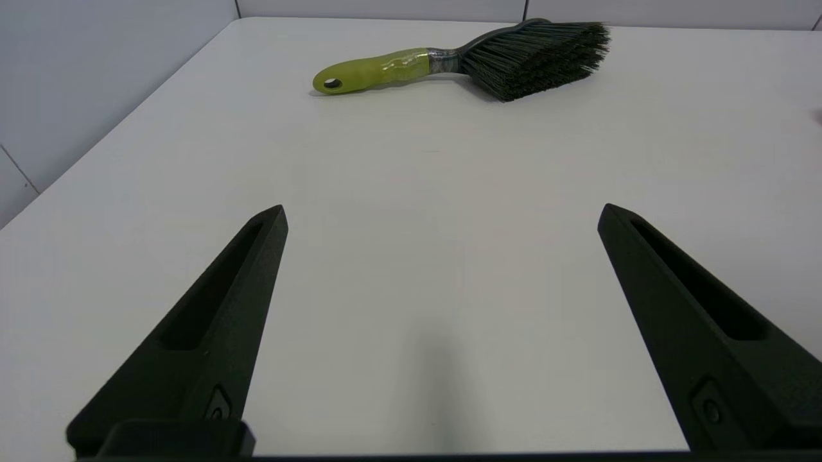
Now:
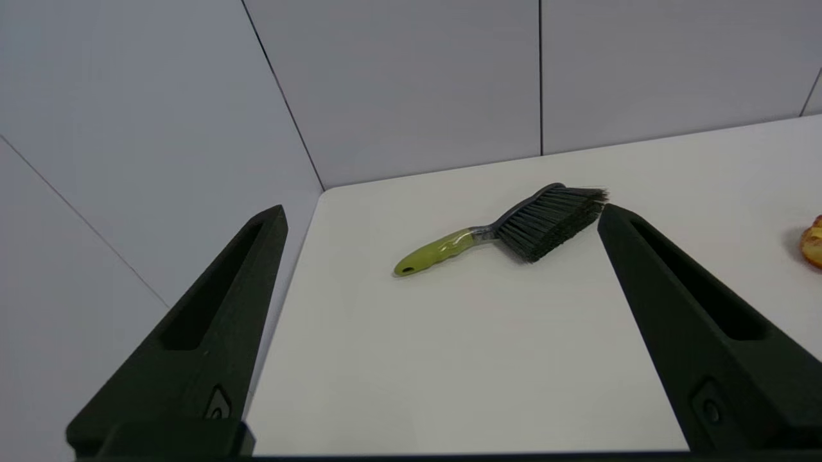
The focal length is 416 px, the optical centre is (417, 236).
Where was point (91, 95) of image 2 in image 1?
out of view
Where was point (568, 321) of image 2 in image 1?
[548, 159]
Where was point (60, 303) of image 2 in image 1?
out of view
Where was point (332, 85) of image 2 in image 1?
out of view
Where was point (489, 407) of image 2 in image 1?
[423, 237]
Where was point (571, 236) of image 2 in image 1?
[558, 84]
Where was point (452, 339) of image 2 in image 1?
[380, 162]
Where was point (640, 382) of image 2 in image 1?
hidden
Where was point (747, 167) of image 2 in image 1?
[762, 60]
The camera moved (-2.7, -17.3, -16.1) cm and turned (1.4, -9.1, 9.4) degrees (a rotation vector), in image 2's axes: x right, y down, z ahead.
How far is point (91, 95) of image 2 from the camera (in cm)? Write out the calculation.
Same point in image 1: out of view, so can't triangulate
Estimated depth ~ 34.5 cm
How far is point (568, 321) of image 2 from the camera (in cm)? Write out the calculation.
Same point in image 1: (548, 159)
Lens distortion: small
Without the rotation = (548, 159) rotated by (-1.4, 9.1, -9.4) degrees = (609, 138)
Parallax in y = 138 - 321 = -183 px
Pixels from centre = 138 - 236 = -98 px
Depth = (focal length * move down - pixels from centre * move ahead) / parallax = (416 * (-17.3) - (-98) * (-16.1)) / (-183) = (-7196.8 - 1577.8) / (-183) = -8774.6 / (-183) = 47.9 cm
